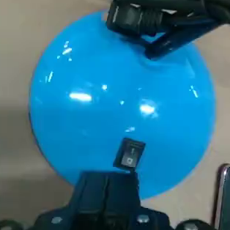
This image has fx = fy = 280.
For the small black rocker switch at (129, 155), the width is 14mm.
